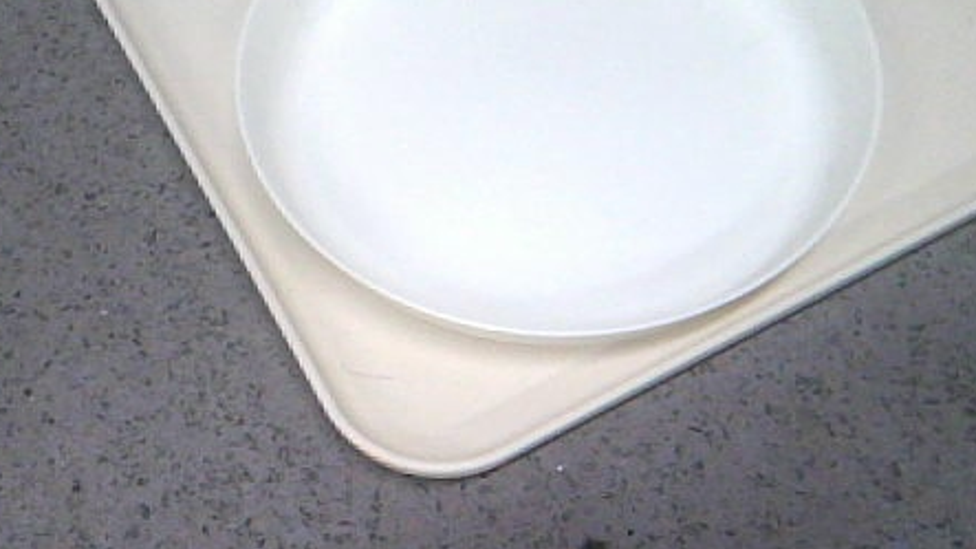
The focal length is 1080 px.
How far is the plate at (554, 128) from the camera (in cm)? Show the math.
Physical span ≈ 17.9 cm
Edge pixels: (241, 130), (875, 130)
Span in the image = 875 - 241 = 634 px
Distance = focal length × physical span / span in the image = 1080 × 17.9 / 634 = 30.5 cm
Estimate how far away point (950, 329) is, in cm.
29.2
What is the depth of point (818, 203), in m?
0.299
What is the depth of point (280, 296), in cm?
30.3
